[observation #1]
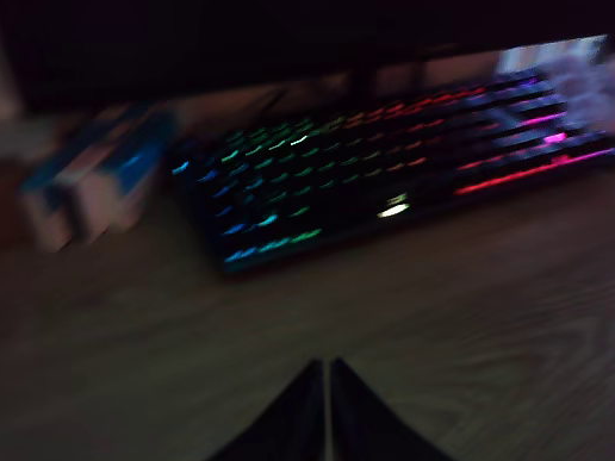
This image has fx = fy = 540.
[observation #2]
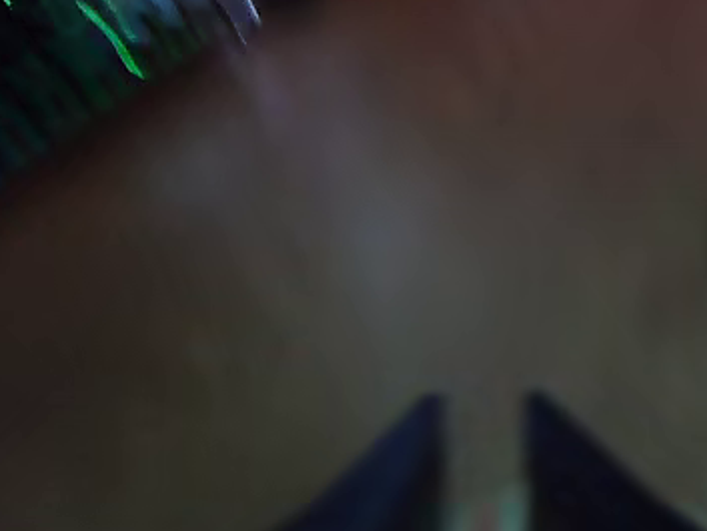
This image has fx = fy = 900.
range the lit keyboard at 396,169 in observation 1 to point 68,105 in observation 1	8.8 inches
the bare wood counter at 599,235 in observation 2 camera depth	13.8 inches
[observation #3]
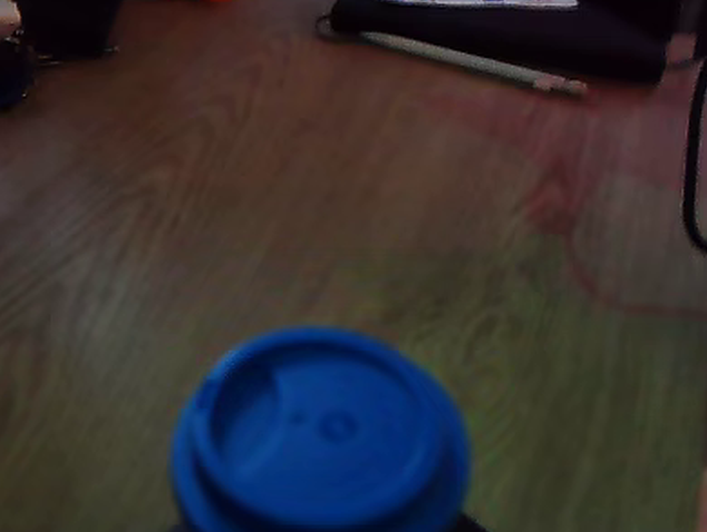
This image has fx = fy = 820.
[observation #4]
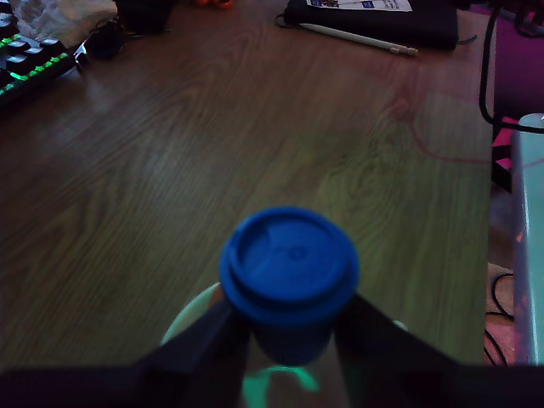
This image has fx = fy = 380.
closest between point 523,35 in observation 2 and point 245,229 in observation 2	Point 245,229 in observation 2
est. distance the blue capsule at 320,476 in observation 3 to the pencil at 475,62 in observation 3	18.6 inches
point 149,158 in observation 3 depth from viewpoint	17.5 inches
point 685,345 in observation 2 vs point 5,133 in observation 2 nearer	Point 685,345 in observation 2
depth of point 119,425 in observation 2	12.4 inches
